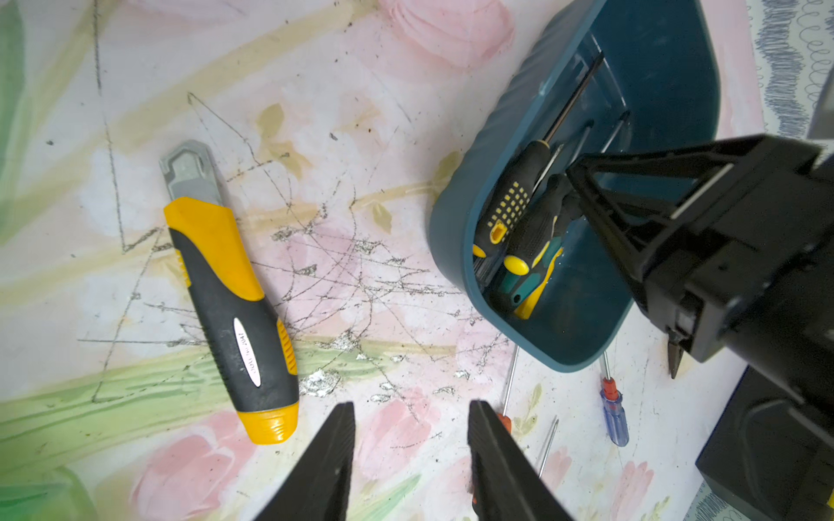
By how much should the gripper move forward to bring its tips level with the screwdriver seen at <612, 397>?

6.5 inches

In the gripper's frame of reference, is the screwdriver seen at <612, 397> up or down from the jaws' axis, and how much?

7.8 inches down

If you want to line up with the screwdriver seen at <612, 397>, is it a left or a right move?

Right

